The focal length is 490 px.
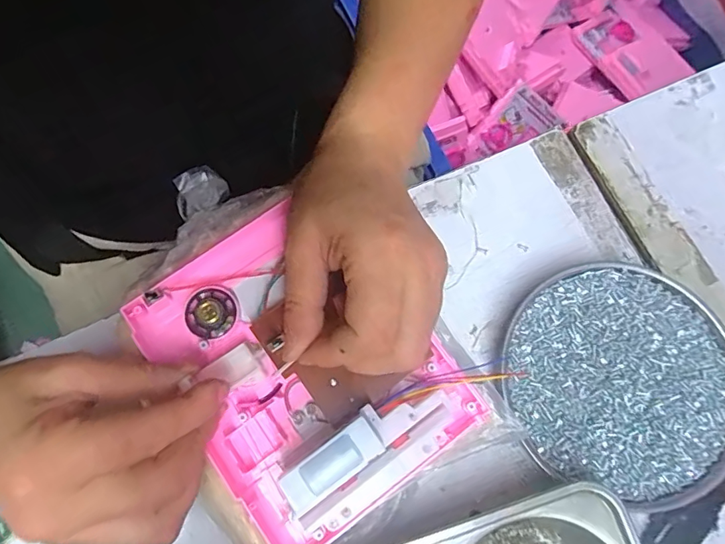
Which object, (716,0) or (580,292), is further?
(716,0)

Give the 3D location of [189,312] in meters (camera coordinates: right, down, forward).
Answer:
(-0.098, 0.023, 0.271)

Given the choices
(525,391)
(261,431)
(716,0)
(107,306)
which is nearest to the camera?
(261,431)

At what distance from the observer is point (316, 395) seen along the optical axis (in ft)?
0.87

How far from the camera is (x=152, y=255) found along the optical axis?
1.264ft

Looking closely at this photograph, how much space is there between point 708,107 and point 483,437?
286 mm

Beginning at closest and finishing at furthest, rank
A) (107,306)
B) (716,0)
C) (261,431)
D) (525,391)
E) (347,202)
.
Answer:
(347,202) → (261,431) → (525,391) → (107,306) → (716,0)

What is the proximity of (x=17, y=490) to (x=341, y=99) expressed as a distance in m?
0.23

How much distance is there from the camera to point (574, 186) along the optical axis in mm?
345

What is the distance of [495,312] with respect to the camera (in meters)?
0.32

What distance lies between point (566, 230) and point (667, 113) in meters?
0.12

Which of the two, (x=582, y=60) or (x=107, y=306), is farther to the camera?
(x=582, y=60)

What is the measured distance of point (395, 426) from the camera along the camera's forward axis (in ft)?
0.81

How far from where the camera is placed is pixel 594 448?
0.28m

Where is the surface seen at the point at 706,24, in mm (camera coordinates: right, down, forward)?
(711, -513, 1052)

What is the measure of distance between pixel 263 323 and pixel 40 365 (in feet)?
0.35

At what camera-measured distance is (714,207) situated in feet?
1.10

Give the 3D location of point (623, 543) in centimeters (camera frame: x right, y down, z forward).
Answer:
(13.2, 13.7, 25.5)

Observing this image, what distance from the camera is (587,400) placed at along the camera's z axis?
0.29 meters

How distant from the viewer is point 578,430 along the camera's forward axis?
0.944ft

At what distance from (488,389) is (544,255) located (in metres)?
0.11

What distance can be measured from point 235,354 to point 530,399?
0.566 ft

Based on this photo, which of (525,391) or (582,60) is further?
(582,60)
